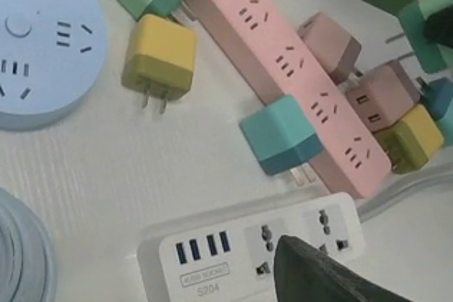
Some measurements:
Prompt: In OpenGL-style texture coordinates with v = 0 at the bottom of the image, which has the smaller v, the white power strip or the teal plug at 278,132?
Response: The white power strip

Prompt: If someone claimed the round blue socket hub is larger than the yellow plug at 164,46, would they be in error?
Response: No

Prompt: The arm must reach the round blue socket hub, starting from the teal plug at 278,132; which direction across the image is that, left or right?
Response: Left

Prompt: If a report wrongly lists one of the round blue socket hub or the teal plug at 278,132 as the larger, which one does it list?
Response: The teal plug

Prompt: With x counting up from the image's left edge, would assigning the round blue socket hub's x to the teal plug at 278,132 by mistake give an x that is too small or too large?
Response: Too small

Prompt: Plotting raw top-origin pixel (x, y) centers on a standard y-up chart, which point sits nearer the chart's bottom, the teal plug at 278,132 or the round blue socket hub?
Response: The round blue socket hub

